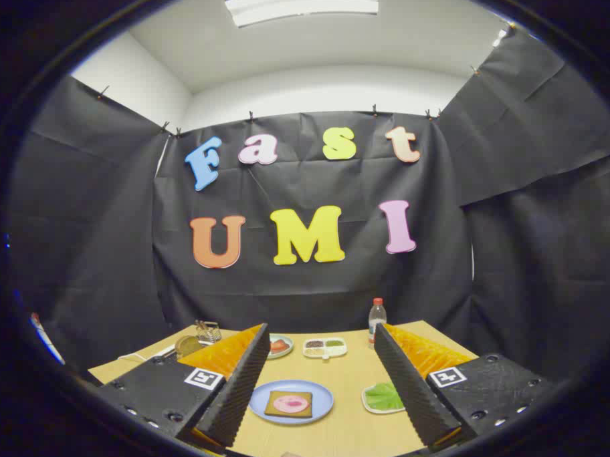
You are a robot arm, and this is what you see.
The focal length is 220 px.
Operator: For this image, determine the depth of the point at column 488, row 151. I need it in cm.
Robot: Around 71.0 cm.
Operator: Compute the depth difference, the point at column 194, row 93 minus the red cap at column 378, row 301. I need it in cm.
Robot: Roughly 81.7 cm farther from the camera.
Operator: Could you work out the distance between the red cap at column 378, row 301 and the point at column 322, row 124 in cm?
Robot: About 116.8 cm.
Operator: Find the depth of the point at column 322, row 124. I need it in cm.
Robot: The camera is 119.4 cm from the point at column 322, row 124.
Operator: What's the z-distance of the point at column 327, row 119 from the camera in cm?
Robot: 119.8 cm.
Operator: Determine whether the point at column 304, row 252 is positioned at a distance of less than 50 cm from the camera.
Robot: No.
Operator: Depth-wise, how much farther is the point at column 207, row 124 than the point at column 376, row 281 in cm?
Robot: About 33.5 cm.
